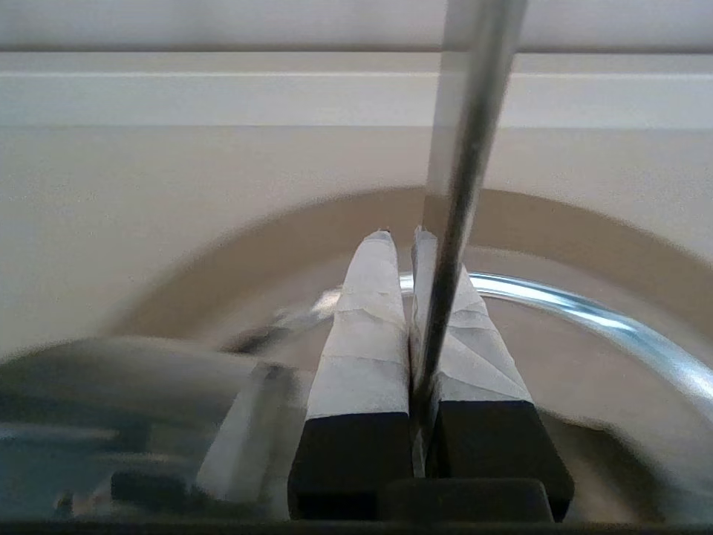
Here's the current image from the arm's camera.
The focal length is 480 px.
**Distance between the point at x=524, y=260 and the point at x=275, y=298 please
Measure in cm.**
About 9.2 cm

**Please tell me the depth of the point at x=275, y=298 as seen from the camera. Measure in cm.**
About 17.9 cm

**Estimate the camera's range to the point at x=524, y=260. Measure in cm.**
About 17.3 cm

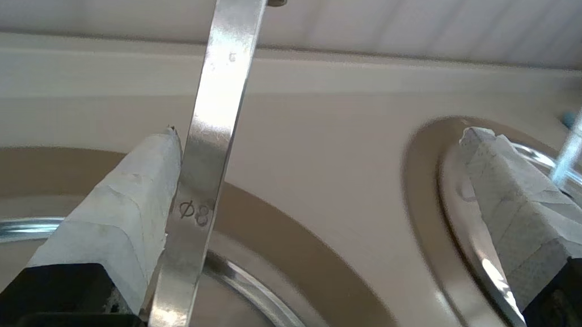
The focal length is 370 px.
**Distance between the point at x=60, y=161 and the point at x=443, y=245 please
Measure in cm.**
About 21.5 cm

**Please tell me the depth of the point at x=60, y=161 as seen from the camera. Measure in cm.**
About 16.6 cm

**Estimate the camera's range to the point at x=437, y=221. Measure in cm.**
About 24.1 cm

